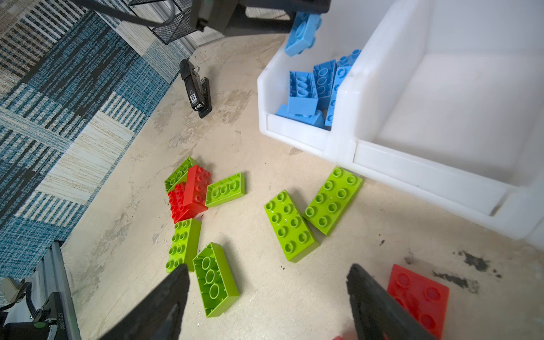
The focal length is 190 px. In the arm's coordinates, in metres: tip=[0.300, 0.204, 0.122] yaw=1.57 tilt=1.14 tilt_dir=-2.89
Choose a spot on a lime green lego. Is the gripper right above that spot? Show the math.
Lime green lego: pixel (297, 240)
Spot straight below the gripper: (325, 291)
Gap right in the picture ≈ -0.013 m
Gap up in the picture ≈ 0.038 m
Picture right, in the arm's axes = (cos(yaw), sin(yaw)) = (cos(1.57), sin(1.57)) = (0.001, 1.000)
Picture up, in the arm's axes = (-sin(yaw), cos(yaw)) = (-1.000, 0.001)
Move = gap right · picture right + gap up · picture up = -0.013 · (0.001, 1.000) + 0.038 · (-1.000, 0.001) = (-0.038, -0.013) m
Target = tip + move = (0.300, 0.204) + (-0.038, -0.013) = (0.262, 0.191) m
Distance to move = √((-0.038)² + (-0.013)²) = 0.040 m
Lined up (within 0.02 m)? 0.040 ≥ 0.02, so no
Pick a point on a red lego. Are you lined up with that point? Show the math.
Red lego: pixel (420, 294)
Spot straight below the gripper: (325, 291)
Gap right in the picture ≈ 0.068 m
Gap up in the picture ≈ -0.006 m
Picture right, in the arm's axes = (cos(yaw), sin(yaw)) = (cos(1.57), sin(1.57)) = (0.001, 1.000)
Picture up, in the arm's axes = (-sin(yaw), cos(yaw)) = (-1.000, 0.001)
Move = gap right · picture right + gap up · picture up = 0.068 · (0.001, 1.000) + (-0.006) · (-1.000, 0.001) = (0.006, 0.068) m
Target = tip + move = (0.300, 0.204) + (0.006, 0.068) = (0.306, 0.272) m
Distance to move = √(0.006² + 0.068²) = 0.068 m
Lined up (within 0.02 m)? 0.068 ≥ 0.02, so no
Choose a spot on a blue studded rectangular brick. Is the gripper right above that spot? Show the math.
Blue studded rectangular brick: pixel (301, 40)
Spot straight below the gripper: (325, 291)
Gap right in the picture ≈ 0.041 m (as if seen from straight overhead; perspective puts the point's pixel left of the landing spot)
Gap up in the picture ≈ 0.164 m
Picture right, in the arm's axes = (cos(yaw), sin(yaw)) = (cos(1.57), sin(1.57)) = (0.001, 1.000)
Picture up, in the arm's axes = (-sin(yaw), cos(yaw)) = (-1.000, 0.001)
Move = gap right · picture right + gap up · picture up = 0.041 · (0.001, 1.000) + 0.164 · (-1.000, 0.001) = (-0.164, 0.041) m
Target = tip + move = (0.300, 0.204) + (-0.164, 0.041) = (0.136, 0.245) m
Distance to move = √((-0.164)² + 0.041²) = 0.169 m
Lined up (within 0.02 m)? 0.169 ≥ 0.02, so no
